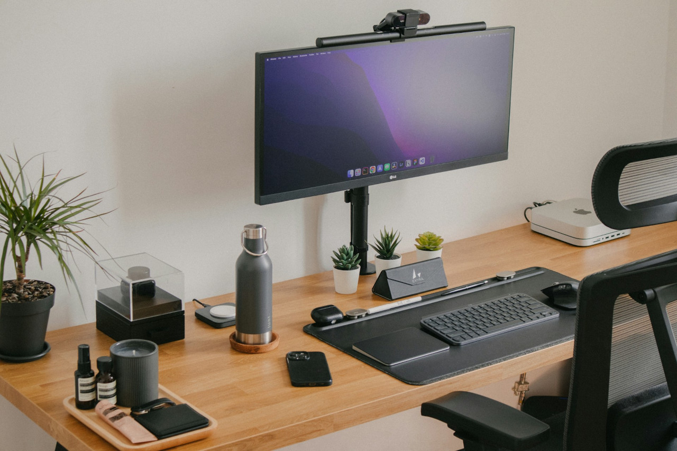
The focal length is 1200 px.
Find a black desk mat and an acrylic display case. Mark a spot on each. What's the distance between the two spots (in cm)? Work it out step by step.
Black desk mat: at (456, 352), depth ≈ 239.0 cm
Acrylic display case: at (139, 298), depth ≈ 239.3 cm
Offset across the image ≈ 64.0 cm
Depth offset = 239.3 - 239.0 = 0.3 cm
Straight-line distance = √(offset across the image² + depth offset²) = √(64.0² + 0.3²) = 64.0 cm
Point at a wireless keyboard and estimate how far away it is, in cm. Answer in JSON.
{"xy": [487, 319], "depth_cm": 252.0}
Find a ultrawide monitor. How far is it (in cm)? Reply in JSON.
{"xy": [379, 112], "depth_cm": 266.7}
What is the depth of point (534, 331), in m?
2.487
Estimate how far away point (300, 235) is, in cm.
283.6
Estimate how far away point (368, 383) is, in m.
2.263
